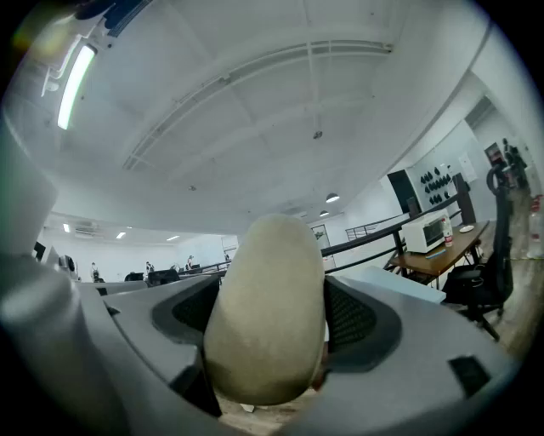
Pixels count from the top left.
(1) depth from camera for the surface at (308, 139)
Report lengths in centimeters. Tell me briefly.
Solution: The scene depth at the surface at (308, 139) is 292cm.
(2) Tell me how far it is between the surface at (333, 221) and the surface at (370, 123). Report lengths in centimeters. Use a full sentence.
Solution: The surface at (333, 221) and the surface at (370, 123) sit about 558cm from each other.
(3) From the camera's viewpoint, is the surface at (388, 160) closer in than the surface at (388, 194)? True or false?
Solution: True
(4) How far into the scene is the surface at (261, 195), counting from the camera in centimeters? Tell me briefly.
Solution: The depth of the surface at (261, 195) is 503cm.
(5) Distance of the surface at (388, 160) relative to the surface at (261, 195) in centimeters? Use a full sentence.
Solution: A straight line from the surface at (261, 195) to the surface at (388, 160) would be 422cm long.
